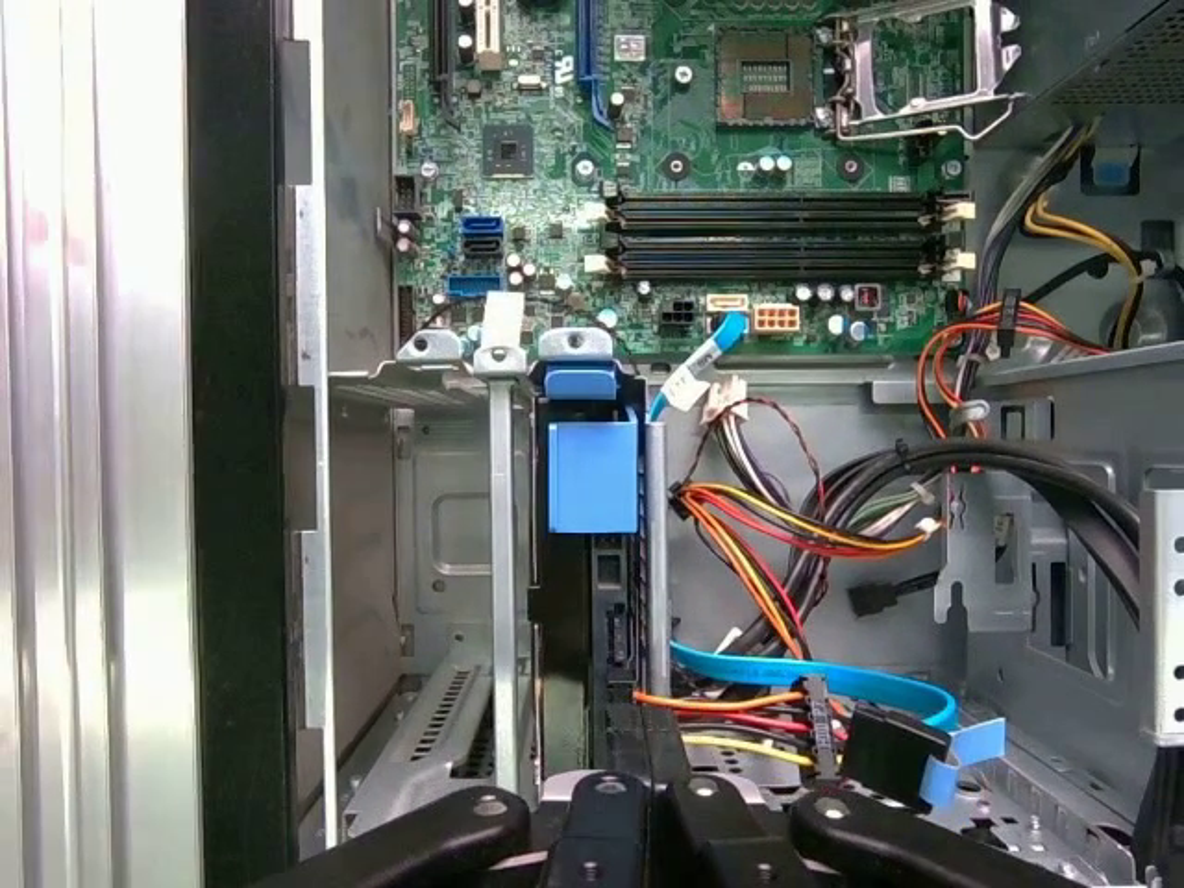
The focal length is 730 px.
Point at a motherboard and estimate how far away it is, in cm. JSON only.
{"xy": [626, 161], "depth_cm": 31.5}
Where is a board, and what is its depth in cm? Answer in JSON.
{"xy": [652, 41], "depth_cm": 31.5}
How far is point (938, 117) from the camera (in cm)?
30.7
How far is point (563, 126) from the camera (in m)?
0.32
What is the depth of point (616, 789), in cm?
11.4
